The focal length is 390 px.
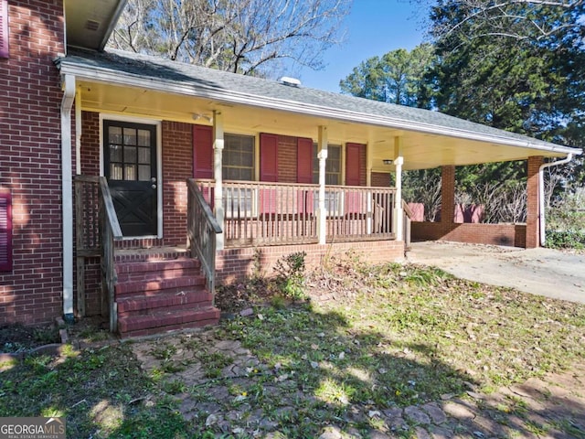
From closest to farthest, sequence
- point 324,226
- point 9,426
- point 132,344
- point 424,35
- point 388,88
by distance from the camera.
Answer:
point 9,426, point 132,344, point 324,226, point 424,35, point 388,88

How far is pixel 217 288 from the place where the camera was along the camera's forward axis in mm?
6066

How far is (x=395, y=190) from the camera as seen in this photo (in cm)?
845

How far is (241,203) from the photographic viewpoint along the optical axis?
306 inches

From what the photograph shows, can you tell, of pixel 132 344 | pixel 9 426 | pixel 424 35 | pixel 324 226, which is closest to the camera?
pixel 9 426

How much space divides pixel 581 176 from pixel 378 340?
2072 centimetres

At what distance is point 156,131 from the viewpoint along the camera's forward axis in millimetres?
7219

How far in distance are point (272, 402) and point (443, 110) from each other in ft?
75.8

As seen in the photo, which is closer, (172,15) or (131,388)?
(131,388)

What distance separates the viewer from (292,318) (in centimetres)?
507

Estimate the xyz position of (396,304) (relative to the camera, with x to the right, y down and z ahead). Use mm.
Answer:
(1557, 1269, 5797)

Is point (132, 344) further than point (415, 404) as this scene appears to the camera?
Yes

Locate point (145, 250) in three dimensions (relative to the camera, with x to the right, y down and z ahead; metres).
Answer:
(-2.33, 0.49, 6.14)

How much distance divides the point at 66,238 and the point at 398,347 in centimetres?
421

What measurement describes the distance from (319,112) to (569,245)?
9.55m

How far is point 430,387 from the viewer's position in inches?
134

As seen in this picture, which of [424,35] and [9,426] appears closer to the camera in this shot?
[9,426]

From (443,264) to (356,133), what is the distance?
3.57 metres

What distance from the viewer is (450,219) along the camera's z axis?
45.8 feet

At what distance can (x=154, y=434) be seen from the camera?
258 cm

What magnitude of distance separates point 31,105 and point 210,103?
2408 millimetres

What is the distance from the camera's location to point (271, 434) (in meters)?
2.63

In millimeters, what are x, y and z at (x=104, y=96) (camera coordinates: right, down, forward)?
(-2818, -1844, 5793)
